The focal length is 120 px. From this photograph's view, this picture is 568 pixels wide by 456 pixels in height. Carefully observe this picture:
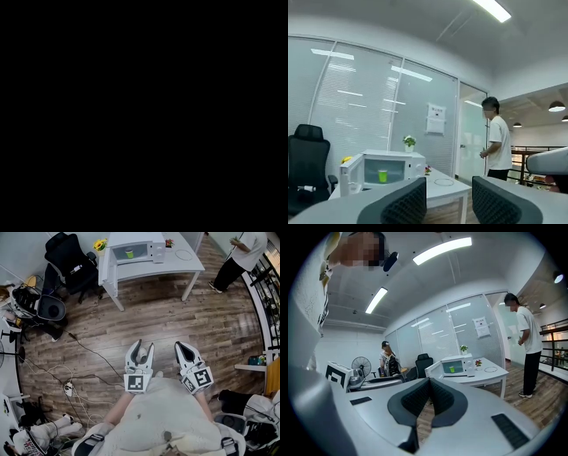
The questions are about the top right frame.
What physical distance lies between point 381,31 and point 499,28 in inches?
100.43

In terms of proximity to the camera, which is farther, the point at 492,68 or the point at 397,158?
the point at 492,68

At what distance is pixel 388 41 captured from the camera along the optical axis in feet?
6.251

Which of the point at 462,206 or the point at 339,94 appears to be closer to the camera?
the point at 462,206

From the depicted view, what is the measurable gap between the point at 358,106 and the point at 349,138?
17.56 inches

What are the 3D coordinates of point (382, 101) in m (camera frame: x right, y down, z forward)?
(-0.663, -0.152, 1.730)

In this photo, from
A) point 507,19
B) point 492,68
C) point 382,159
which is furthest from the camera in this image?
point 492,68

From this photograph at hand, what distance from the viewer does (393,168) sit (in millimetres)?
818

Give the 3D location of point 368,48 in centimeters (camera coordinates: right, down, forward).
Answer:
(-96.1, -100.6, 173.4)

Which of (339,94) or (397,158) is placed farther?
(339,94)

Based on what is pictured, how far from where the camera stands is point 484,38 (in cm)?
257.9

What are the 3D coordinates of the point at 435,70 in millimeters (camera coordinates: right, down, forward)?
(128, -775, 2198)

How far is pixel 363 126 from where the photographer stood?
5.146 ft

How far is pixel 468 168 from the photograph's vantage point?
220.8 centimetres

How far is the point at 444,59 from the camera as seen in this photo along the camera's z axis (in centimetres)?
233.8

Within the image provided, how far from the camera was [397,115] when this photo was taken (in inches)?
70.21

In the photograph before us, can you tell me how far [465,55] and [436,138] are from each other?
2.089m

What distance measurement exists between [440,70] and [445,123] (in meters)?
1.028

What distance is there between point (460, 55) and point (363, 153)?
2668 millimetres

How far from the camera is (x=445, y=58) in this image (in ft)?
7.727

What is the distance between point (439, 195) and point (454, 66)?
7.723 ft

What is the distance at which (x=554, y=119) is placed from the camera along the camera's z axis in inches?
96.21

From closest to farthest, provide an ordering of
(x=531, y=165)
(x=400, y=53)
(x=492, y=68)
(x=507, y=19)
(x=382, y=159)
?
(x=531, y=165)
(x=382, y=159)
(x=507, y=19)
(x=400, y=53)
(x=492, y=68)
